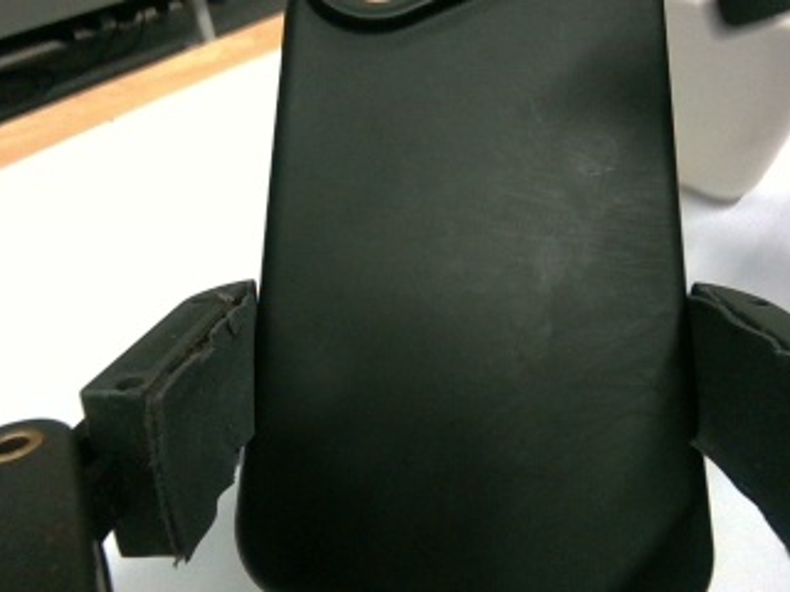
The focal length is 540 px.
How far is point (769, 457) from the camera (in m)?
0.07
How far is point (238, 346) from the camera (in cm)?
8.1
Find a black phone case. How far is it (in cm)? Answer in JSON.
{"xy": [472, 460], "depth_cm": 8.2}
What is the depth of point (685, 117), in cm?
26.6
